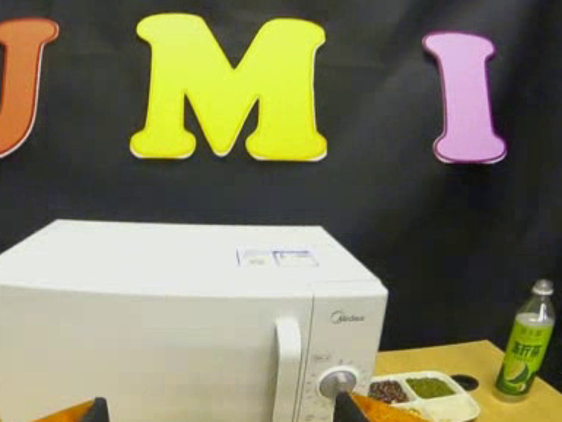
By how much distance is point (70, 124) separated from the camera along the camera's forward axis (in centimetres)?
71.0

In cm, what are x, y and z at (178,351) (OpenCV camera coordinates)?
(-8.8, 14.2, 39.0)

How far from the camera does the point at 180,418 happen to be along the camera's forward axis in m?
0.407

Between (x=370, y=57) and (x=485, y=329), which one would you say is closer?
(x=370, y=57)

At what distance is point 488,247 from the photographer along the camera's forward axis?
888 millimetres

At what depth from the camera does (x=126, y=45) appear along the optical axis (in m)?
0.718

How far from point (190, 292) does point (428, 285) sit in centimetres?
61.9

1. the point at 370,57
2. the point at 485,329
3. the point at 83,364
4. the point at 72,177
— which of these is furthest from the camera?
the point at 485,329

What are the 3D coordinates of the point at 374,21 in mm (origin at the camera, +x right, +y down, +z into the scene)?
(186, -406, 811)

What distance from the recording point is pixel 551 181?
0.882 m

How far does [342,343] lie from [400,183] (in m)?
0.489

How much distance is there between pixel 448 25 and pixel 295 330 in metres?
0.770

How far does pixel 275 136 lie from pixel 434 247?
0.386 meters

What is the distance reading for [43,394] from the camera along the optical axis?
38.0cm

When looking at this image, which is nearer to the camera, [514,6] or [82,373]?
[82,373]

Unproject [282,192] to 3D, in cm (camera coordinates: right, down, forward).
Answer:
(0.3, -3.7, 81.0)

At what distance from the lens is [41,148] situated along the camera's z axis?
0.700m

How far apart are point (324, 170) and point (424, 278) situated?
1.011ft

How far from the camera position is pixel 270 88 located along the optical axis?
30.94 inches

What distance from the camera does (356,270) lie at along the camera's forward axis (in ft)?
1.488

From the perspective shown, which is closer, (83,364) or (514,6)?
(83,364)

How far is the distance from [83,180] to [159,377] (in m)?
0.463

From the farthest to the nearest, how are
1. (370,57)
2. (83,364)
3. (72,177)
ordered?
(370,57), (72,177), (83,364)
